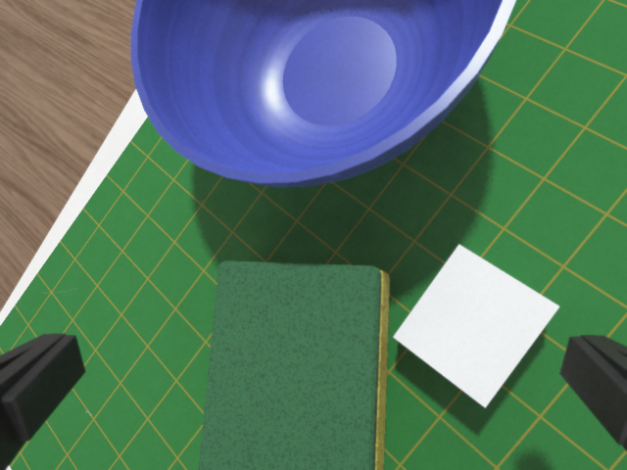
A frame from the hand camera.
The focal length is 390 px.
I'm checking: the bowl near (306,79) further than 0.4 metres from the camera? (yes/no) No.
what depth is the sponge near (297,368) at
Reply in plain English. I'd say 0.128 metres.
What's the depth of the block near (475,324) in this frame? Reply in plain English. It's roughly 0.120 metres from the lens.
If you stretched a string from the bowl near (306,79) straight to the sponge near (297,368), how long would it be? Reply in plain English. It comes to 0.119 metres.
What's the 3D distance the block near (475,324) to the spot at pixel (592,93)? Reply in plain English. 0.091 metres
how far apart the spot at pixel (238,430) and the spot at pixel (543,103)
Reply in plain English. 0.156 metres
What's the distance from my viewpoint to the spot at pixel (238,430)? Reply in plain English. Around 0.131 metres.
